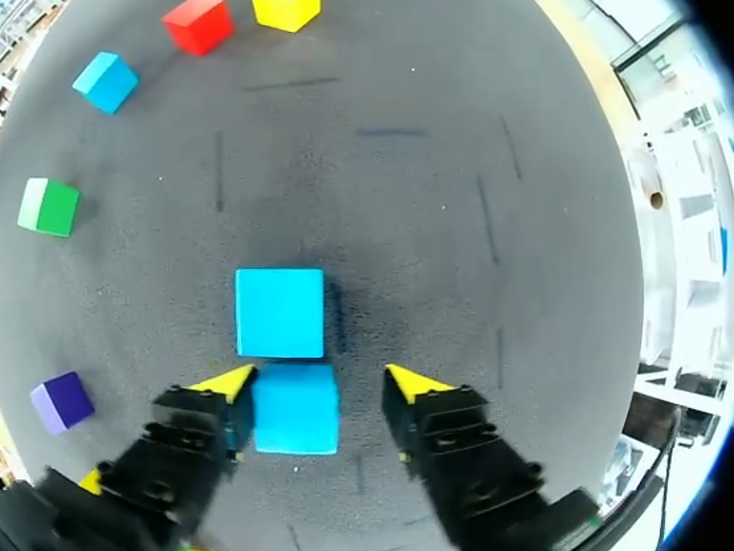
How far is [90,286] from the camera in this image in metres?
0.096

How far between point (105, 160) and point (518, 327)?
0.828 feet

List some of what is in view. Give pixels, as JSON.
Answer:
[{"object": "purple cube", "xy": [61, 401]}]

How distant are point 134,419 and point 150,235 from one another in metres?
0.104

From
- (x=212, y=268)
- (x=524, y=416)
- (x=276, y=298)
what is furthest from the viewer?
(x=524, y=416)

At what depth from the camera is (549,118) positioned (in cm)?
14.4

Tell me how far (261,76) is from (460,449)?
0.595 ft

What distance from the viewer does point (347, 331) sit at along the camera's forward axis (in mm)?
119

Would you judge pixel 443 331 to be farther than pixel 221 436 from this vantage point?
Yes

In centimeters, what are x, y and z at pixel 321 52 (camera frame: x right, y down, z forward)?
(-2.1, -12.6, 12.0)

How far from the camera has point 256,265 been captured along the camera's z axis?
0.114 m

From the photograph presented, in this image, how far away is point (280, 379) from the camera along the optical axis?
92mm

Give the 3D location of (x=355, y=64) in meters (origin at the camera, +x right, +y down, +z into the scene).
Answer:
(-0.002, -0.117, 0.123)

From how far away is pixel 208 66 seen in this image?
10.9 cm

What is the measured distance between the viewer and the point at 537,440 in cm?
13.8

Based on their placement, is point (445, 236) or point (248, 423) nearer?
point (248, 423)

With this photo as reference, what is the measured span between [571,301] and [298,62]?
0.212 meters

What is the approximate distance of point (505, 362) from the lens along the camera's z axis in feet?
0.435
